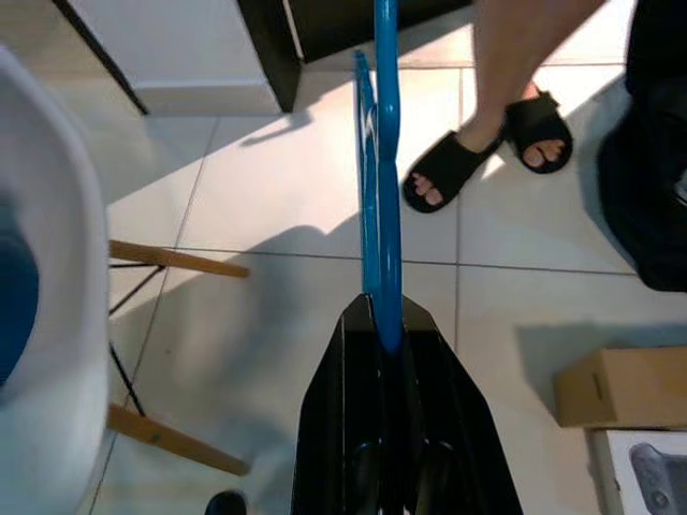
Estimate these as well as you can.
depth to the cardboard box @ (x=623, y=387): 19.1 in
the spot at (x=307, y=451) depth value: 2.6 in
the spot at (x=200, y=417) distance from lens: 29.2 in
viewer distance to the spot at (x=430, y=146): 33.4 in
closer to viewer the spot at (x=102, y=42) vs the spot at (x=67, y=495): the spot at (x=67, y=495)
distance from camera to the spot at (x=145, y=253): 26.6 in
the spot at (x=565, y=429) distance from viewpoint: 25.3 in
